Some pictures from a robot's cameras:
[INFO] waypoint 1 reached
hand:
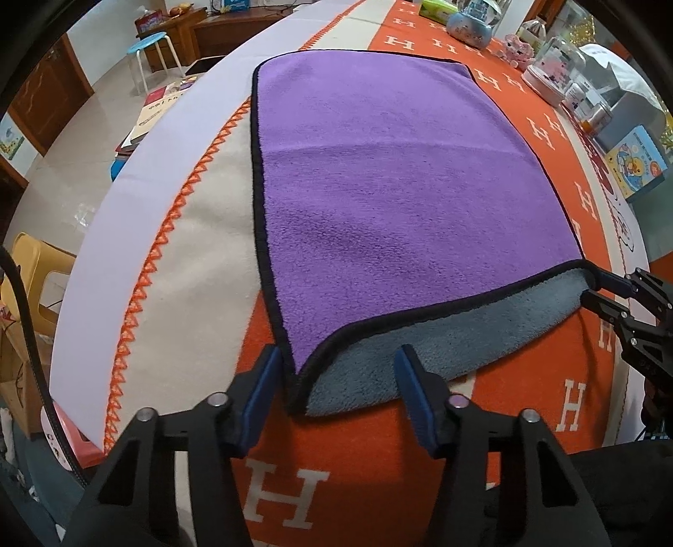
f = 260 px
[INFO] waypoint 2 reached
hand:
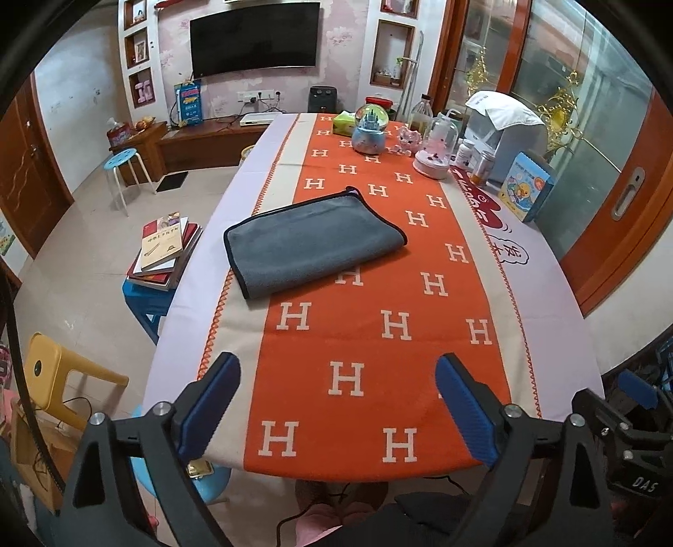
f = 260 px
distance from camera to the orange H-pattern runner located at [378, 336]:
36.3 centimetres
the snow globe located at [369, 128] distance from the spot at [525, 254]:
54.5 centimetres
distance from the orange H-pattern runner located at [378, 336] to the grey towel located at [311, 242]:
19.8 centimetres
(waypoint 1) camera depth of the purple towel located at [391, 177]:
16.0 centimetres
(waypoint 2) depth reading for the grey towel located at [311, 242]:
44.5 centimetres
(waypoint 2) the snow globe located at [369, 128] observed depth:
64.7 centimetres
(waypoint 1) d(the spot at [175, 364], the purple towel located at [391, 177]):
17.7 centimetres
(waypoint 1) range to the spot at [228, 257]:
13.9 centimetres
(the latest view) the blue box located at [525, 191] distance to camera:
55.4 centimetres
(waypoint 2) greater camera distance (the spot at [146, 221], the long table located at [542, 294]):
the spot at [146, 221]
